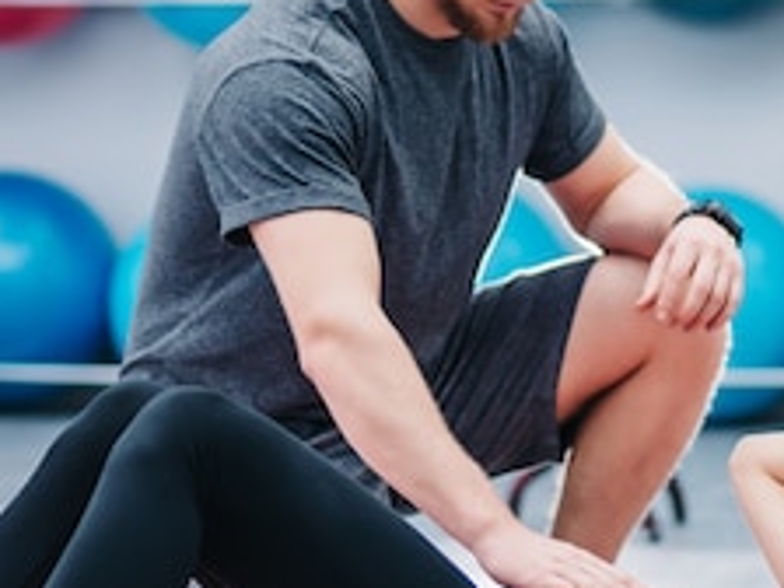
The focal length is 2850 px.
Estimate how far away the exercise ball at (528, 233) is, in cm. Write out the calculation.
Edge pixels: (480, 283), (587, 249)
True size ≈ 24.7 cm
Size in pixels = √((587 - 480)² + (283 - 249)²) = 112 px
Distance = focal length × true size / size in pixels = 2850 × 24.7 / 112 = 628.5 cm
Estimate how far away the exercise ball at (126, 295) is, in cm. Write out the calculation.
Edge pixels: (144, 232), (118, 360)
True size ≈ 30.5 cm
Size in pixels = √((144 - 118)² + (360 - 232)²) = 131 px
Distance = focal length × true size / size in pixels = 2850 × 30.5 / 131 = 663.5 cm
